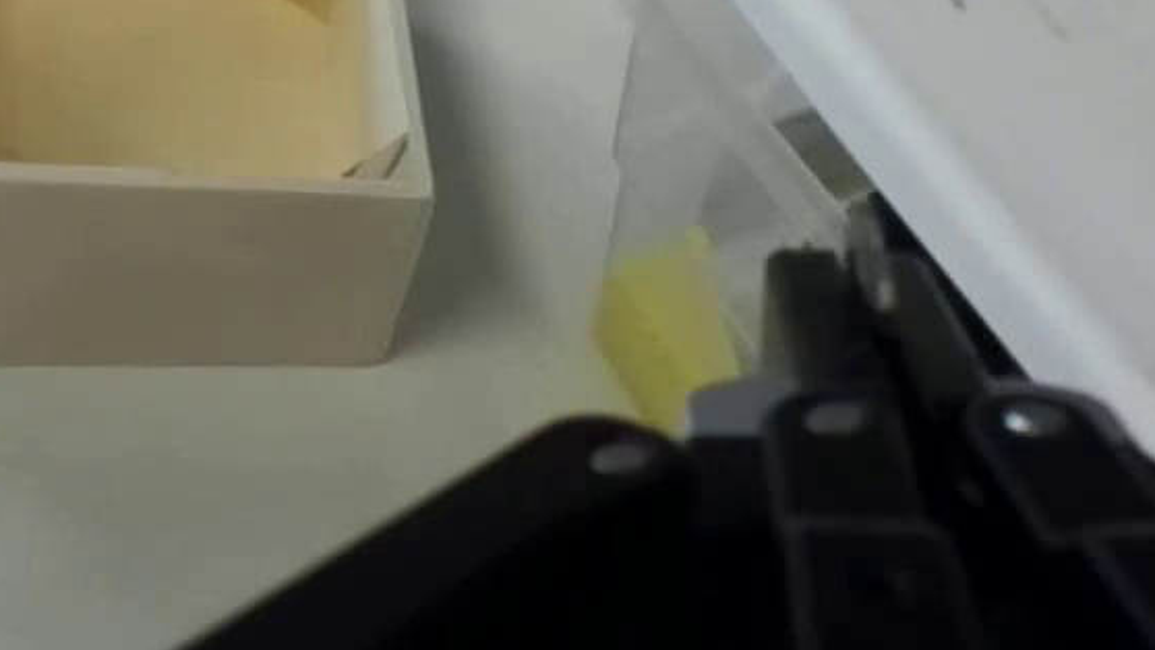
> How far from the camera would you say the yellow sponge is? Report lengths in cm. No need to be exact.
~34 cm
